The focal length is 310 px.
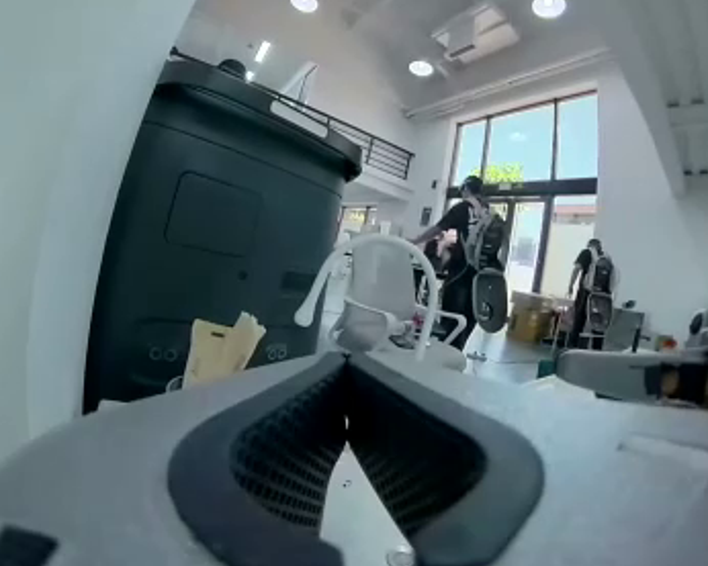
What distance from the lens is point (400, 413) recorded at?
88 mm

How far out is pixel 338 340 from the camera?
1414 millimetres

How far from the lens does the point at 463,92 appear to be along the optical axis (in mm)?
5215

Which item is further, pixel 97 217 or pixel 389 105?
pixel 389 105

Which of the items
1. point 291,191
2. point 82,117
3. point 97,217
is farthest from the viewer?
point 291,191

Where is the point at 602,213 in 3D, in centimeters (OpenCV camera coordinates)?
(366.3, -82.4, 379.8)

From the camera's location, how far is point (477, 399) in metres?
0.083

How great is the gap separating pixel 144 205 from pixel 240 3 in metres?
5.926

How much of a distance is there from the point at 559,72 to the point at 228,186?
6.162m

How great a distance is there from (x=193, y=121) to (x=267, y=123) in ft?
0.421

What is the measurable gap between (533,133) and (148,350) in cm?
642.6

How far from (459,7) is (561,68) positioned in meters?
2.077

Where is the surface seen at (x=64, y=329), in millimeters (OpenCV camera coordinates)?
(-312, 71, 271)

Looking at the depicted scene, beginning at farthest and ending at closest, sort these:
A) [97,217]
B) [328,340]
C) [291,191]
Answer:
[328,340] → [291,191] → [97,217]

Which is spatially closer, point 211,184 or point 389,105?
point 211,184

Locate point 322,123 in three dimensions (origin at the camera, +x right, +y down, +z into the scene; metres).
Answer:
(-0.060, -0.297, 0.524)

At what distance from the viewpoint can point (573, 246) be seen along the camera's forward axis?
178.20 inches

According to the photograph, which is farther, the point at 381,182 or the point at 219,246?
the point at 381,182

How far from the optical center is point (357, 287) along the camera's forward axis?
4.582 ft

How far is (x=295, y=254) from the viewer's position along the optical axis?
63.8 centimetres

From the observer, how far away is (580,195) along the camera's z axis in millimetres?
4350

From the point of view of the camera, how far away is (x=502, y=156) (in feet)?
17.726

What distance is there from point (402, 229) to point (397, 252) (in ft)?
18.269
